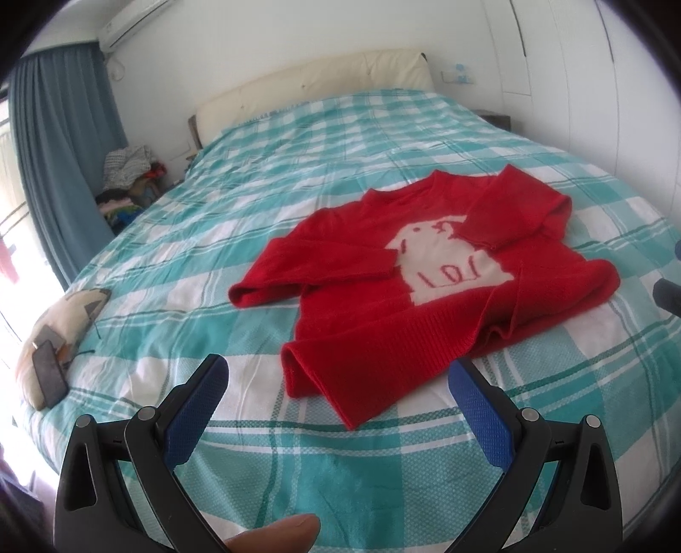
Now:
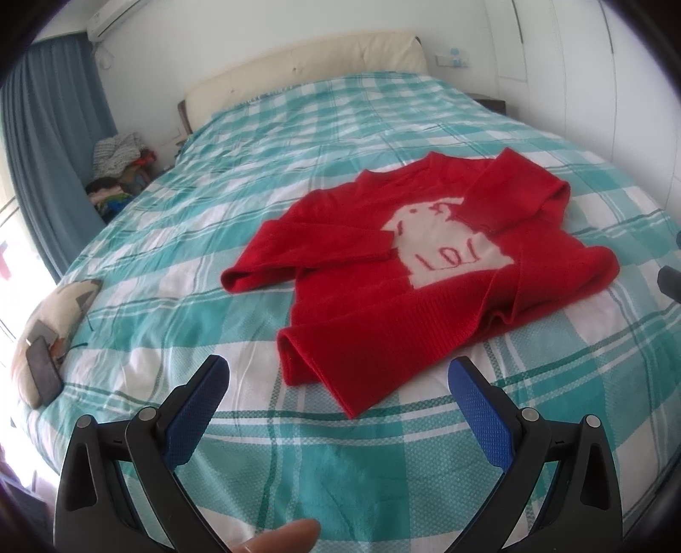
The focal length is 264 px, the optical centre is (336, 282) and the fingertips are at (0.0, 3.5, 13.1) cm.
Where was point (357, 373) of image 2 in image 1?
[357, 386]
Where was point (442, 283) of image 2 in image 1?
[442, 299]
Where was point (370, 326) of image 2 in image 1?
[371, 342]
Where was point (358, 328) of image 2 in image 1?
[359, 343]
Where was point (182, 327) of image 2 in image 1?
[189, 339]
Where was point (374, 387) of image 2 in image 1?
[374, 400]
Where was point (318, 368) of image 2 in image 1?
[319, 381]
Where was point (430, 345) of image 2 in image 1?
[428, 360]
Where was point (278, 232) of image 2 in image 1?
[285, 249]
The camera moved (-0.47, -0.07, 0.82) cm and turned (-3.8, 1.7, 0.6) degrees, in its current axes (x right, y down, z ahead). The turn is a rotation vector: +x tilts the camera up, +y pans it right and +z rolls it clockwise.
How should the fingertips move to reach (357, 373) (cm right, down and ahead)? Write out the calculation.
In image 1: (357, 386)
Lens distortion: small
Without the rotation = (357, 386) rotated by (3.8, -1.7, -0.6) degrees = (350, 366)
Disparity in x = 350 − 357 = -7 px, too small to triangulate
Depth ≈ 17.7 cm
Right of the camera ≈ 1.5 cm
Down from the camera ≈ 6.4 cm
Offset = (right, down, depth) − fingertips = (1.5, 6.4, 17.7) − (0.0, 3.5, 13.1) = (1.5, 2.9, 4.6) cm
Would closing now pinch that exact spot? no
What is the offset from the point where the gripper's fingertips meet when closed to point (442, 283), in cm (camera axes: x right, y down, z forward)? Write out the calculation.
In image 1: (442, 299)
Lens distortion: small
Without the rotation = (442, 299) rotated by (3.8, -1.7, -0.6) degrees = (433, 280)
Disparity in x = 433 − 442 = -9 px, too small to triangulate
Depth ≈ 19.8 cm
Right of the camera ≈ 8.4 cm
Down from the camera ≈ 0.0 cm
Offset = (right, down, depth) − fingertips = (8.4, 0.0, 19.8) − (0.0, 3.5, 13.1) = (8.4, -3.5, 6.7) cm
Would closing now pinch that exact spot? no
